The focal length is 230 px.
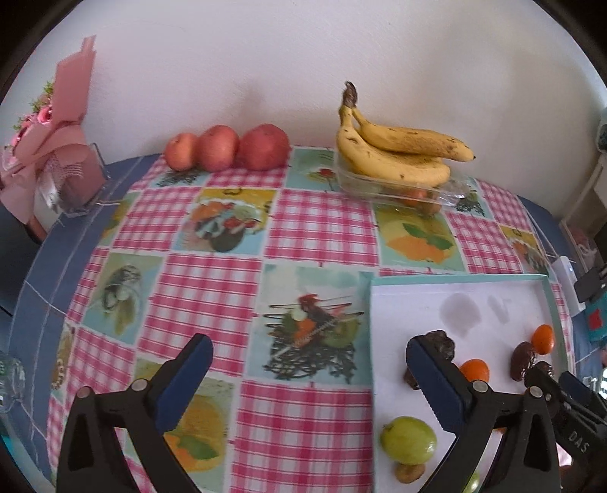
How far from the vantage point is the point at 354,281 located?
0.238 metres

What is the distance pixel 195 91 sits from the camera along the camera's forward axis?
0.302m

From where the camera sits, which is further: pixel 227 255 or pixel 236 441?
pixel 227 255

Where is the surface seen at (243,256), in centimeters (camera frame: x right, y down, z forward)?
(-7.1, -1.2, 25.2)

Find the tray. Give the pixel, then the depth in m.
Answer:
(455, 279), 0.211 m

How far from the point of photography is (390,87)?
279 millimetres

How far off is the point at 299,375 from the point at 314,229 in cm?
16.3

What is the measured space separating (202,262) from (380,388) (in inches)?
8.97

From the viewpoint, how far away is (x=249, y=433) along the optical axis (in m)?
0.160

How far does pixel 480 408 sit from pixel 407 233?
0.826 ft

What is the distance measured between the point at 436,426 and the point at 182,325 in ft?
0.889

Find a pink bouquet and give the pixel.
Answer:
(49, 151)

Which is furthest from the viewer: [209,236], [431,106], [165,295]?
[431,106]

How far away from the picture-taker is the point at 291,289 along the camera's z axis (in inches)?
9.22

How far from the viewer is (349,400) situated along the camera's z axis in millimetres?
178

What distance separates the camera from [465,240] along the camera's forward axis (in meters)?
0.272

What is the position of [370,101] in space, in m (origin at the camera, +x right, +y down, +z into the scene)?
(0.106, -0.276, 0.307)

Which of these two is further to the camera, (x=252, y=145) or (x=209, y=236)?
(x=252, y=145)

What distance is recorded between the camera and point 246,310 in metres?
0.223
